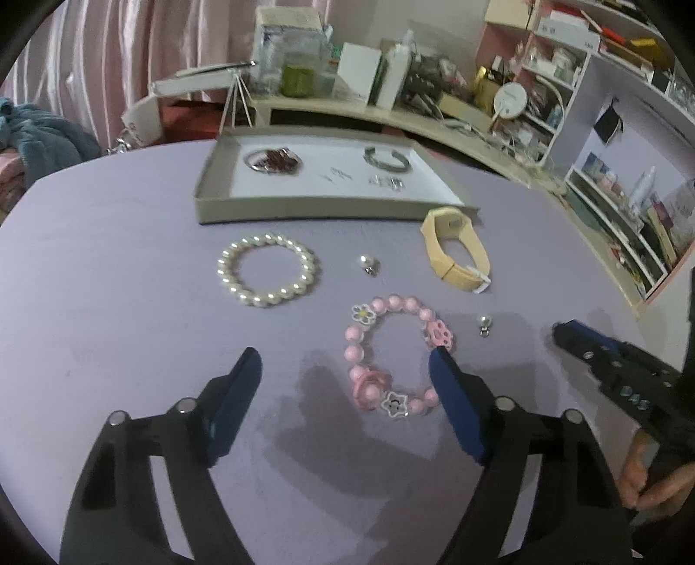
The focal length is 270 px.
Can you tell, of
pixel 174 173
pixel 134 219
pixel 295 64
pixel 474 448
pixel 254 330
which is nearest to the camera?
pixel 474 448

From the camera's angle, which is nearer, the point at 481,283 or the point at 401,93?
the point at 481,283

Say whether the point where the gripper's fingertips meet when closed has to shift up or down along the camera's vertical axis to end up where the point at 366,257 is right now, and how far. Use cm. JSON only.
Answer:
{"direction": "up", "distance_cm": 5.6}

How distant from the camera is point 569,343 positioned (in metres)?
0.142

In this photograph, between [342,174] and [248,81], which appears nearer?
[342,174]

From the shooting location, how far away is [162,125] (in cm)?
44.6

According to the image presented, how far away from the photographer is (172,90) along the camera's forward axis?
15.27 inches

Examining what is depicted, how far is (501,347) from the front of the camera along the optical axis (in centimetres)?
18.9

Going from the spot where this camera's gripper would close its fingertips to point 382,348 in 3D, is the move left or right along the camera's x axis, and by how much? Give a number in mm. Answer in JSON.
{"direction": "right", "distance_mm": 23}

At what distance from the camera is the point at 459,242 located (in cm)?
26.5

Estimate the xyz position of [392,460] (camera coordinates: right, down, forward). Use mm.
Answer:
(25, 98, 124)

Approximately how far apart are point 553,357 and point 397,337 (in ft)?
0.552

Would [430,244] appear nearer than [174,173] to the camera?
Yes

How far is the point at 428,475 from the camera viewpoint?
0.393 ft

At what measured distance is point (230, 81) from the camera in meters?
0.430

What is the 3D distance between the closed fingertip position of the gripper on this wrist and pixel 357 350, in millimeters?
27

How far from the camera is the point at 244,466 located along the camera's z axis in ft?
0.351

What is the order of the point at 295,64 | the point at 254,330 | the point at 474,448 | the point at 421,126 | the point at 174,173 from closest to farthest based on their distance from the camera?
the point at 474,448 → the point at 254,330 → the point at 174,173 → the point at 295,64 → the point at 421,126

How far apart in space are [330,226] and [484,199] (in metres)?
0.276

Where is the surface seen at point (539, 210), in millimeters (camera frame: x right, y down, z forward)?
(389, -149, 421)

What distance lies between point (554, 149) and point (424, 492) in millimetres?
1040

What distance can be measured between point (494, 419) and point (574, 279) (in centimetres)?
38.0

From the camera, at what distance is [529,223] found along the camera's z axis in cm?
36.2

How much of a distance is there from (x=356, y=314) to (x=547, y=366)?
0.612 ft

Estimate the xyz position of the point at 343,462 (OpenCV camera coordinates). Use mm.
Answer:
(-1, 95, 119)

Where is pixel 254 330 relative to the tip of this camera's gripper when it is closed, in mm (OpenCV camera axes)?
(-57, -6, 28)

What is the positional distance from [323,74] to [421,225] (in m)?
0.615
